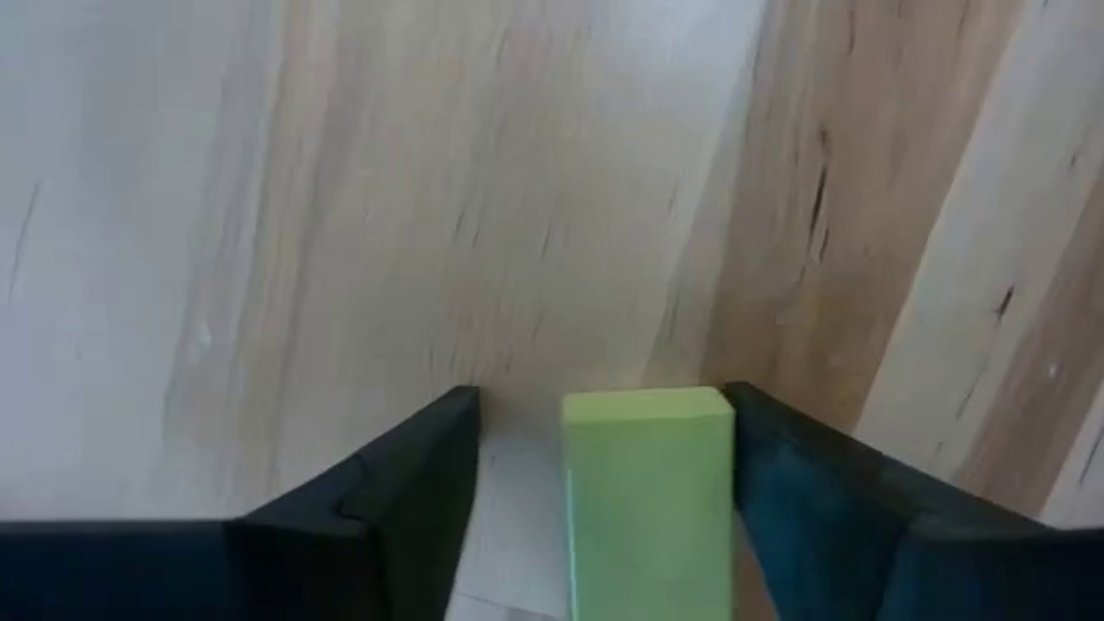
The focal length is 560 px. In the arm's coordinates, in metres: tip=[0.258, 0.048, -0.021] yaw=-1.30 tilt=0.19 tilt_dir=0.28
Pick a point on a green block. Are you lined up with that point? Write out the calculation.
Green block: pixel (646, 437)
Spot straight below the gripper: (607, 413)
Error right in the image ≈ 0.003 m
Error up in the image ≈ 0.004 m
Image right, in the arm's axes = (cos(yaw), sin(yaw)) = (cos(-1.30), sin(-1.30)) = (0.267, -0.964)
Image up, in the arm's axes = (-sin(yaw), cos(yaw)) = (0.964, 0.267)
Move = error right × image right + error up × image up = 0.003 × (0.267, -0.964) + 0.004 × (0.964, 0.267) = (0.005, -0.002) m
Target = tip + move = (0.258, 0.048) + (0.005, -0.002) = (0.263, 0.046) m
Length of the move = √(0.005² + (-0.002)²) = 0.005 m
Lined up (within 0.02 m)? 0.005 < 0.02, so yes
